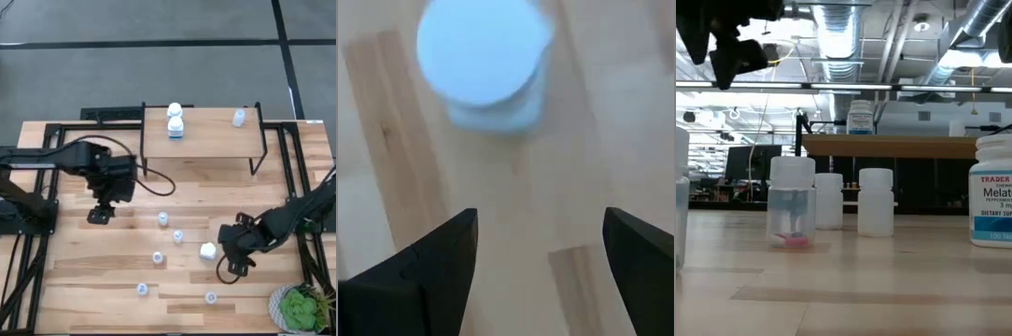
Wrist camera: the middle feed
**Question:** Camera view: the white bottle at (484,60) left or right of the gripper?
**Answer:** Easy: left.

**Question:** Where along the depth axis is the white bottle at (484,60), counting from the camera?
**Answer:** Roughly 9.1 centimeters.

